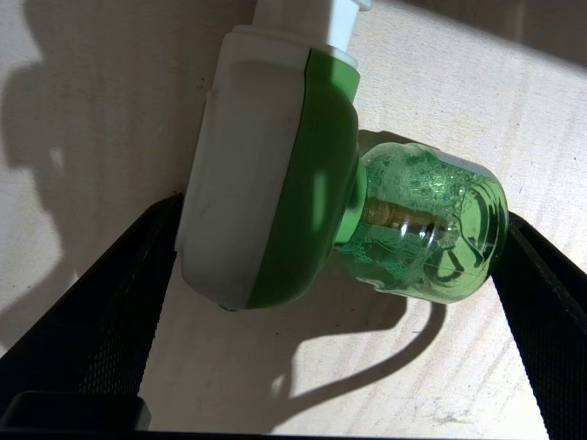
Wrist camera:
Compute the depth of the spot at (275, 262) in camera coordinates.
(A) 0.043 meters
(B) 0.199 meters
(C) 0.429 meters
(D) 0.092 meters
(D) 0.092 meters
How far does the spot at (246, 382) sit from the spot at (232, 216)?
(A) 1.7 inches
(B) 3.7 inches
(B) 3.7 inches
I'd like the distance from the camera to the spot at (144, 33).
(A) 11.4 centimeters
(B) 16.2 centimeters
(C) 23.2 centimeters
(A) 11.4 centimeters
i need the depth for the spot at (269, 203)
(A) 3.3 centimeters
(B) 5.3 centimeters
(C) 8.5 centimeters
(C) 8.5 centimeters
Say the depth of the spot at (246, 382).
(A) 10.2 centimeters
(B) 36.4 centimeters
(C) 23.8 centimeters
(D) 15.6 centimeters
(D) 15.6 centimeters
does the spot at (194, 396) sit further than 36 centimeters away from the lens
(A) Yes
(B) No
(B) No
